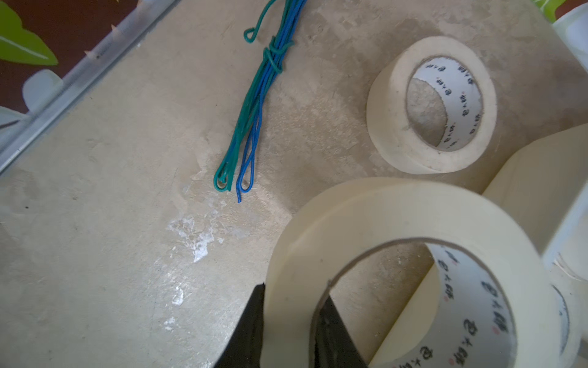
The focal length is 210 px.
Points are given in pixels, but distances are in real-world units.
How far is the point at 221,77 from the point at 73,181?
15.0 centimetres

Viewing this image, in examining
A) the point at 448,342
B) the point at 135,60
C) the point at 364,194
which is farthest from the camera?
the point at 135,60

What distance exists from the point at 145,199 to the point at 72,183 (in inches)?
2.28

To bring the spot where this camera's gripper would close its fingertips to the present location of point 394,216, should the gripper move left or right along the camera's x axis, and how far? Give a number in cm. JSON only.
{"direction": "right", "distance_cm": 3.6}

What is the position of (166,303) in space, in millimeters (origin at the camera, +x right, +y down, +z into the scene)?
(-110, 101, 181)

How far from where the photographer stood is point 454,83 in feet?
0.68

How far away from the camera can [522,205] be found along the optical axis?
6.57 inches

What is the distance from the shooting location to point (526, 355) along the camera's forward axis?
0.255 feet

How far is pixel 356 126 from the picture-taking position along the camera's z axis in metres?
0.21

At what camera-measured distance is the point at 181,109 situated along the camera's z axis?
186 mm

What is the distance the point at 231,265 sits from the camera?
0.19 metres

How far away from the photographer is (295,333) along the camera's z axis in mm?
72

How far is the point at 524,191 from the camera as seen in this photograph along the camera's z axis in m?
0.17

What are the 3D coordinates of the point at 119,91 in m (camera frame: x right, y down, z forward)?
(-0.150, -0.073, 0.180)

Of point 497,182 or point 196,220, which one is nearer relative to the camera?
point 196,220

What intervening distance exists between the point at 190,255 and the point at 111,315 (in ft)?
0.25

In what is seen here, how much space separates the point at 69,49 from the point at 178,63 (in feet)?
0.36

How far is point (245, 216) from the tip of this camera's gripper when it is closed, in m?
0.11

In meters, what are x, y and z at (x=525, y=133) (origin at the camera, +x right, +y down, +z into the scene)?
(0.278, -0.052, 0.243)

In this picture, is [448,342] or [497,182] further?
[497,182]

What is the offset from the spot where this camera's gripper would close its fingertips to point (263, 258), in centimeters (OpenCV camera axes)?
(-2.6, 1.8, 9.9)

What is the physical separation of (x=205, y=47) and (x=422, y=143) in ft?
0.69

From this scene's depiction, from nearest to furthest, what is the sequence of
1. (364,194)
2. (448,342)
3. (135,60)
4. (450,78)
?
1. (364,194)
2. (448,342)
3. (135,60)
4. (450,78)

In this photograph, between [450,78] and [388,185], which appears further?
[450,78]

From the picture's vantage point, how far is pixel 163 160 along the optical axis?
0.601 feet

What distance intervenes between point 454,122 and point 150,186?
30.4cm

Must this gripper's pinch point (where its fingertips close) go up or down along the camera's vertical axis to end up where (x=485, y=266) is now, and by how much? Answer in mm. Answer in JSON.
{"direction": "up", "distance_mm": 21}
